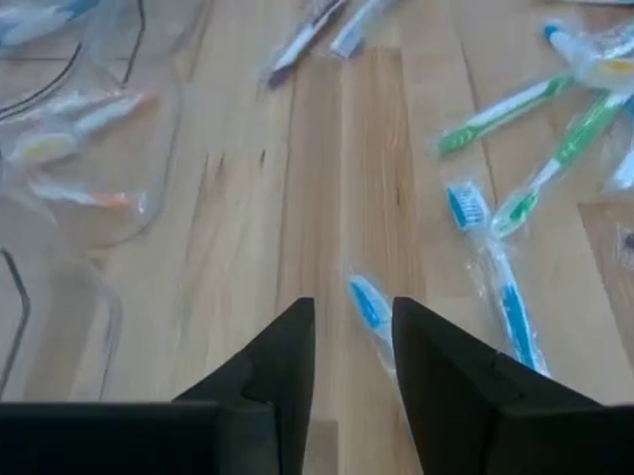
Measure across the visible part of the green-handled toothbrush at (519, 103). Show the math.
Real span: about 9.8 cm
Edges: (438, 148), (570, 75)
Span in the image = sqrt((570 - 438)^2 + (148 - 75)^2) = 151 px
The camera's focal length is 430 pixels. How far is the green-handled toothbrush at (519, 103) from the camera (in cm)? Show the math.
Distance from the camera = focal length * real span / span in the image = 430 * 9.8 / 151 = 27.9 cm
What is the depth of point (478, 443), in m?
0.063
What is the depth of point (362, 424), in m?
0.188
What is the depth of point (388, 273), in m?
0.224
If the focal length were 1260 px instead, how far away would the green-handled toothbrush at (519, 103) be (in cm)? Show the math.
Distance from the camera = focal length * real span / span in the image = 1260 * 9.8 / 151 = 81.8 cm
